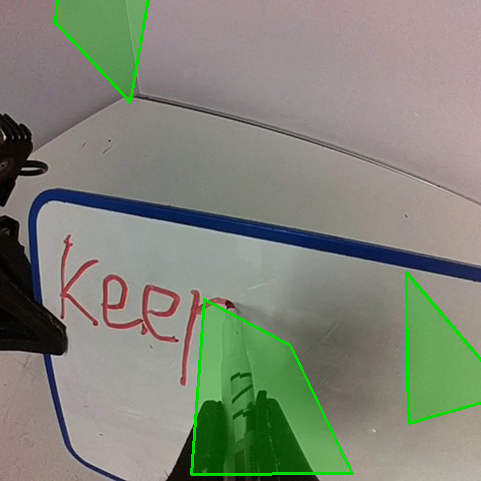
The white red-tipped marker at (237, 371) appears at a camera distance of 0.11 m.
